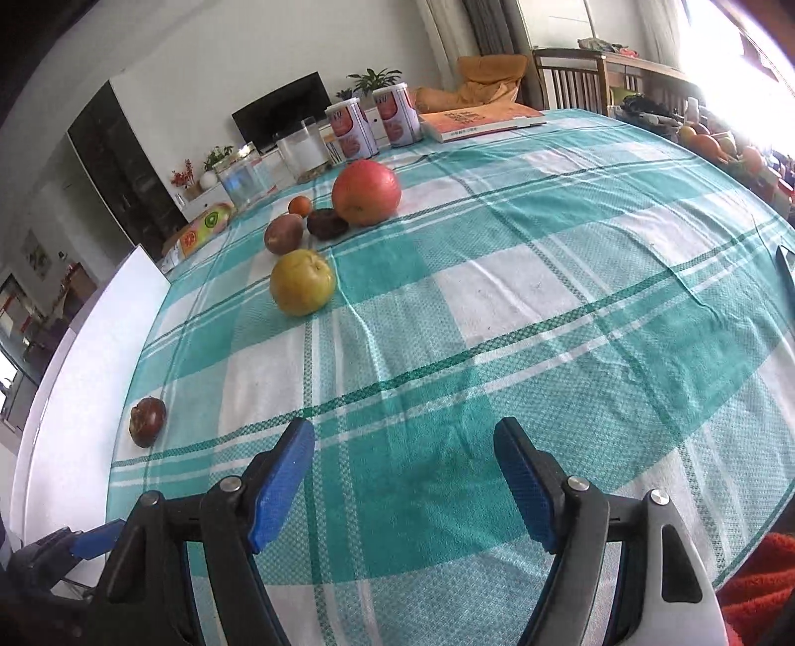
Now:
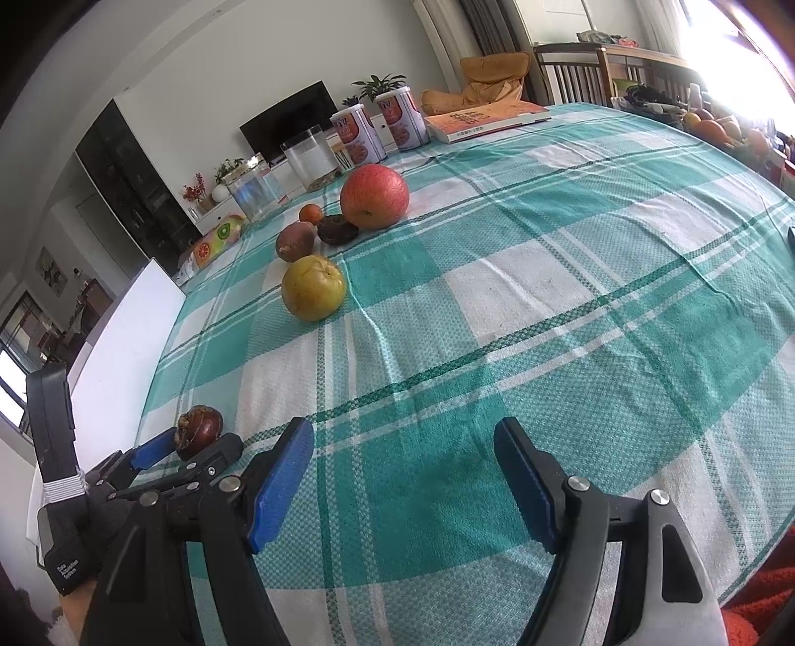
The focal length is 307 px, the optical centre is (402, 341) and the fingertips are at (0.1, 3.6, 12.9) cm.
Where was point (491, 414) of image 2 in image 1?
[477, 415]
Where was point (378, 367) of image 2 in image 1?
[366, 365]
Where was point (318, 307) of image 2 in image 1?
[306, 301]
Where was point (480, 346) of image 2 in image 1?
[468, 347]
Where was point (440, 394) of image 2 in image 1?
[428, 393]
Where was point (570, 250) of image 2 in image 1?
[559, 257]
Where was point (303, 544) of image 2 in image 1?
[290, 541]
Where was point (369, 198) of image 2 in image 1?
[361, 193]
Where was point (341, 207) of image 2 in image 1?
[332, 201]
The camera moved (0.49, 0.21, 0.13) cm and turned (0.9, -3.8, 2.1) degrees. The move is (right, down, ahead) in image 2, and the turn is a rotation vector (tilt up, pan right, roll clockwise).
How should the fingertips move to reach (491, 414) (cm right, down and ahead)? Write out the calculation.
Same point in image 1: (477, 415)
Lens distortion: small
Corrected for the turn = (477, 415) rotated by (-0.9, 3.8, -2.1) degrees = (502, 418)
Shift in x = 502 − 491 = 11 px
Pixels from centre = 502 − 402 = 100 px
Depth = (focal length × move right − pixels from centre × move ahead) ÷ shift = (307 × 0.49 − 100 × 0.13) ÷ 11 = (150.43 − 13) ÷ 11 = 137.43 ÷ 11 = 12.5 cm
Right of the camera ≈ 3.8 cm
Down from the camera ≈ 3.1 cm
From the fingertips = (right, down, depth) − fingertips = (3.8, 3.1, 12.5) − (0.1, 3.6, 12.9) = (3.7, -0.5, -0.4) cm
Would the fingertips close on that exact spot? maybe
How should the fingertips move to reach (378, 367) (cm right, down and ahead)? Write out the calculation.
Same point in image 1: (366, 365)
Lens distortion: small
Corrected for the turn = (366, 365) rotated by (-0.9, 3.8, -2.1) degrees = (387, 371)
Shift in x = 387 − 378 = 9 px, too small to triangulate
Depth by eye ≈ 17.8 cm
Right of the camera = (x − centre x) × depth ÷ focal length = (378 − 402) × 17.8 ÷ 307 = -1.4 cm
Down from the camera = (y − centre y) × depth ÷ focal length = (367 − 341) × 17.8 ÷ 307 = 1.5 cm
From the fingertips = (right, down, depth) − fingertips = (-1.4, 1.5, 17.8) − (0.1, 3.6, 12.9) = (-1.5, -2.1, 4.9) cm
Would the fingertips close on that exact spot? no
